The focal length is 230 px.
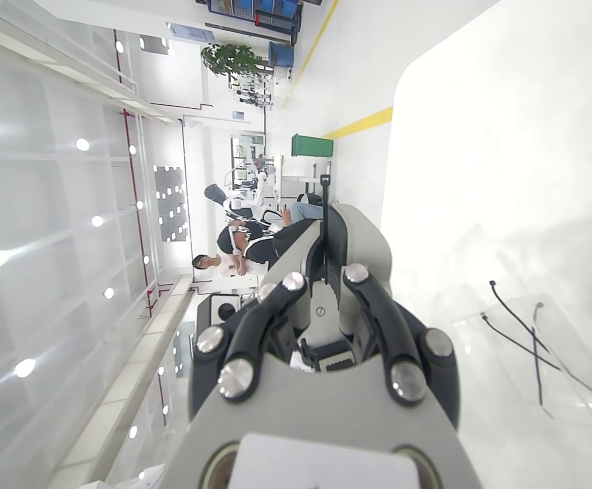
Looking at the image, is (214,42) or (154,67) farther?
(154,67)

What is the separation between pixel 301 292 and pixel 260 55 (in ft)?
20.481

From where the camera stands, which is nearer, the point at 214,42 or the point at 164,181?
the point at 214,42

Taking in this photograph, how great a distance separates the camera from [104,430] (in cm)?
478.1

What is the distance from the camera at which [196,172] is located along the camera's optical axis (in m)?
6.699

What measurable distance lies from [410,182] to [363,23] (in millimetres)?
2298

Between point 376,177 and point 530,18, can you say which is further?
point 376,177

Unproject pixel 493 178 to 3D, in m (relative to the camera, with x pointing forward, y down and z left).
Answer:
(0.230, -0.077, -0.233)

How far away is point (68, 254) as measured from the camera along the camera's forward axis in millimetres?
4744

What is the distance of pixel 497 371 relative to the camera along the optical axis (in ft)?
0.818

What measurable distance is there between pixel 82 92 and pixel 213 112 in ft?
8.225

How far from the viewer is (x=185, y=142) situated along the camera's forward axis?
6446mm

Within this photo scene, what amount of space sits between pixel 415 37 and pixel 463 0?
0.336 m

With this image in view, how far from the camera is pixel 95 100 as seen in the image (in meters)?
5.222

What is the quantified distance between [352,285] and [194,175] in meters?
7.513

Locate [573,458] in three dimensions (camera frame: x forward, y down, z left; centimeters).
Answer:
(18.7, 18.8, -24.5)

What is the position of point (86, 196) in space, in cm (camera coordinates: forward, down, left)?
(510.5, -104.0, 420.1)

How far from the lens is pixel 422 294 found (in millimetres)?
360

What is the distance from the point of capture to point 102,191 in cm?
548.8

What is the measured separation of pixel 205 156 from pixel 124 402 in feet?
18.750

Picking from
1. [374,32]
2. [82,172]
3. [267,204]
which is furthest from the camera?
[82,172]

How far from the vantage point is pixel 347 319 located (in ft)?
0.302

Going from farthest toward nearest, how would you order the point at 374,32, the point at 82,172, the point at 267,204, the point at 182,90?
the point at 182,90
the point at 82,172
the point at 267,204
the point at 374,32
